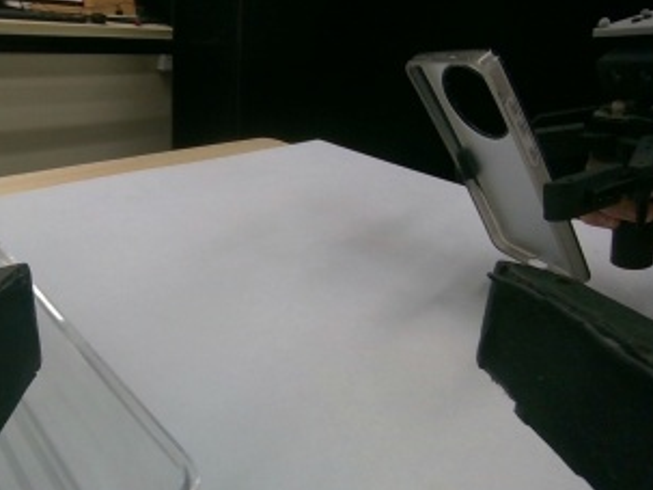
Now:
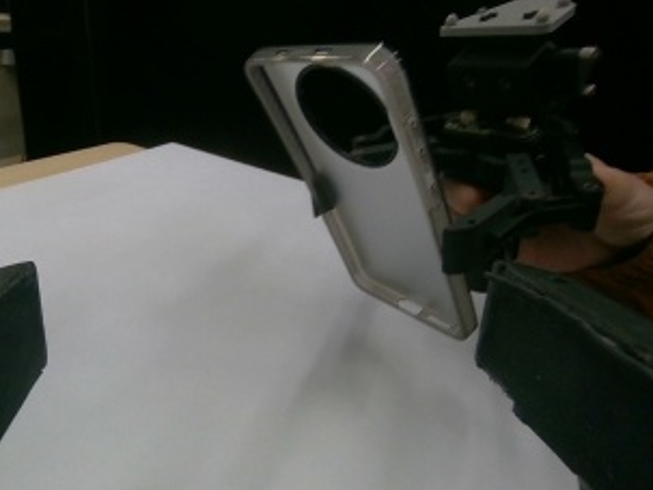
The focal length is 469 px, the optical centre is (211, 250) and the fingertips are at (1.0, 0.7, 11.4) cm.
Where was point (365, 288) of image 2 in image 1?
[502, 249]
